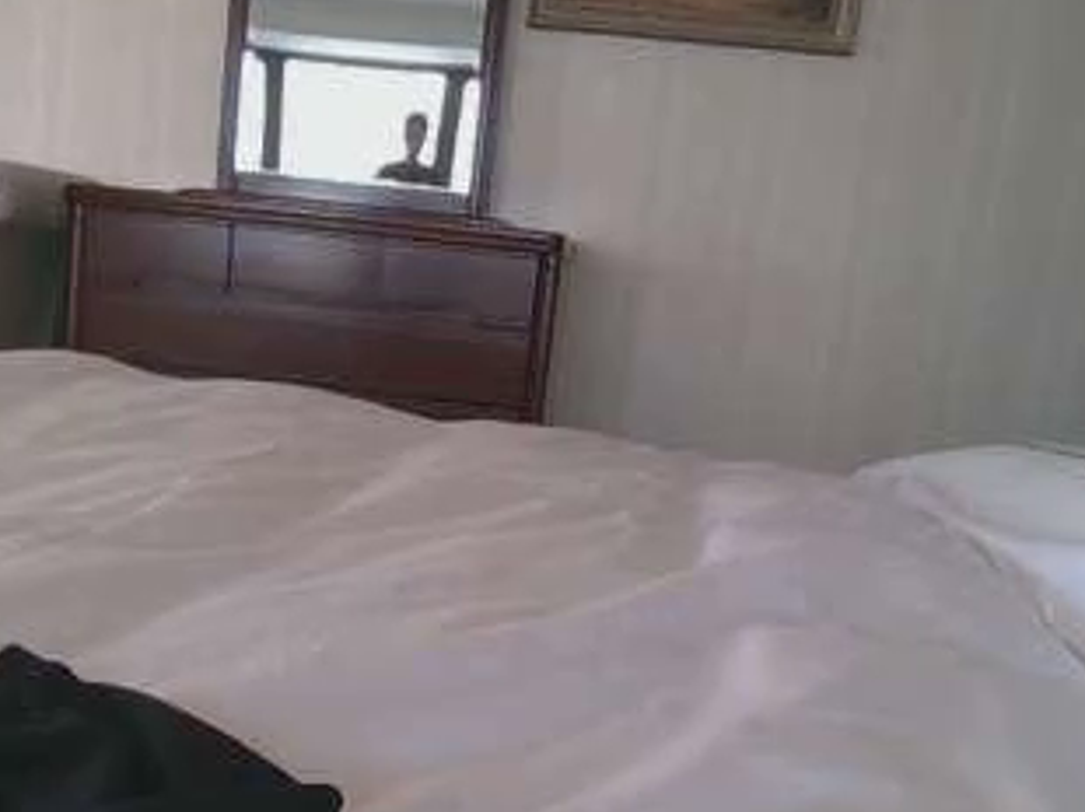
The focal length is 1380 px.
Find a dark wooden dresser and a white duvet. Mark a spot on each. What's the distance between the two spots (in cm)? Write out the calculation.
Dark wooden dresser: at (393, 306), depth ≈ 313.8 cm
White duvet: at (614, 691), depth ≈ 66.2 cm
Difference across the image ≈ 71.2 cm
Depth difference = 313.8 − 66.2 = 247.6 cm
Distance = √(difference across the image² + depth difference²) = √(71.2² + 247.6²) = 257.6 cm
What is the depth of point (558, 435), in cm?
154.8
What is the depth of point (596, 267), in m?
3.553
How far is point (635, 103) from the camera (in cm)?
345.4
